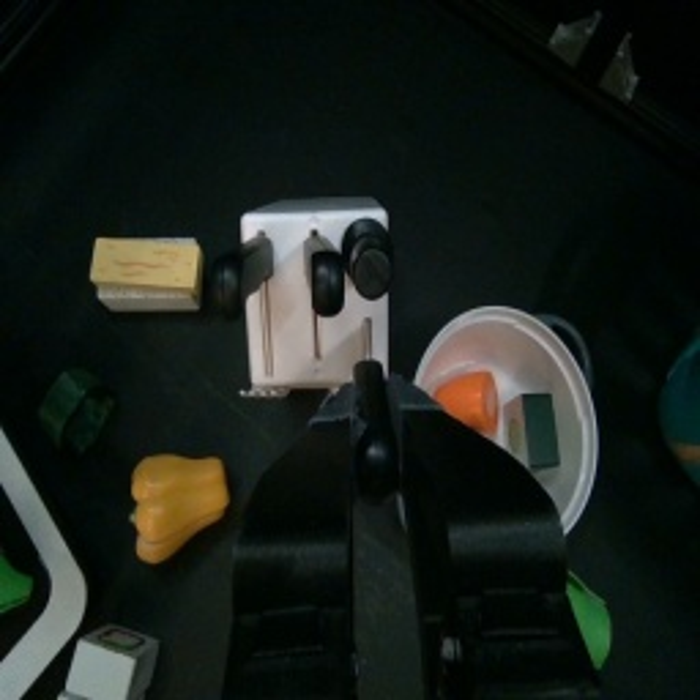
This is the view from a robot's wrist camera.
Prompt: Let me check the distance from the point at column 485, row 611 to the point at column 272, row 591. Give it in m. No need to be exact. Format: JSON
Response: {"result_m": 0.03}

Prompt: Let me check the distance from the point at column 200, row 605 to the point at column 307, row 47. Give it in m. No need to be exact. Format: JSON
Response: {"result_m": 0.37}

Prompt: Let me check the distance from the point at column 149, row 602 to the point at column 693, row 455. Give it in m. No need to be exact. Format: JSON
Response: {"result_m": 0.38}

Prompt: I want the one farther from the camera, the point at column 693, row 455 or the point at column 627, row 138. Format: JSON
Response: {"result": "point at column 627, row 138"}

